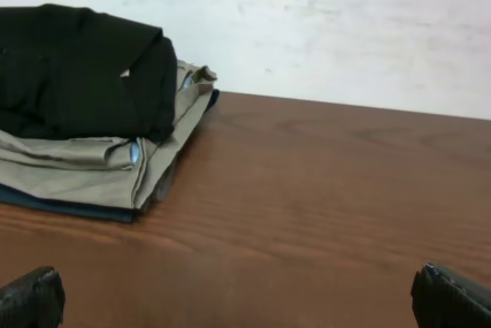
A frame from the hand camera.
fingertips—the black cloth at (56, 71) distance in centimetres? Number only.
32.9
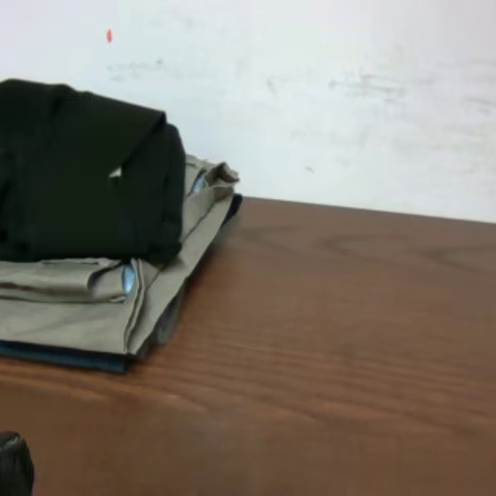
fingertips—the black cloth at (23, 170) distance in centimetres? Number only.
32.9
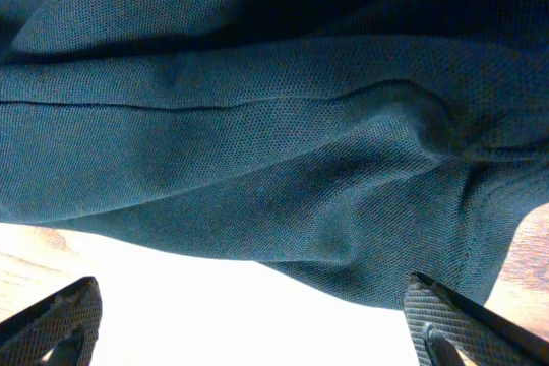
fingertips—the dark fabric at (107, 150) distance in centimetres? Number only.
7.9
